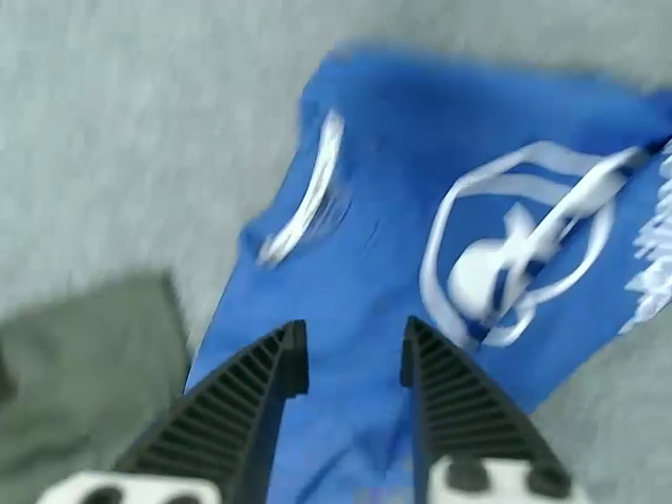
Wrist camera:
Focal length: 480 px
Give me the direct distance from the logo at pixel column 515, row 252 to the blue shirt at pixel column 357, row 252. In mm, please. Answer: I'd say 70 mm.
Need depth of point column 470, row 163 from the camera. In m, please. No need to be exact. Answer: I'd say 0.22 m.
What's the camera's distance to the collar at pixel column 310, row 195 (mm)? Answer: Around 223 mm.
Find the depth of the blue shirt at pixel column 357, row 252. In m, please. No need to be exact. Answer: It's roughly 0.23 m from the lens.
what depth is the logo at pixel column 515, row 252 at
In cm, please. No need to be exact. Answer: The depth is 21 cm.
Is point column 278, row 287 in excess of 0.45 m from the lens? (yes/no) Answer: no
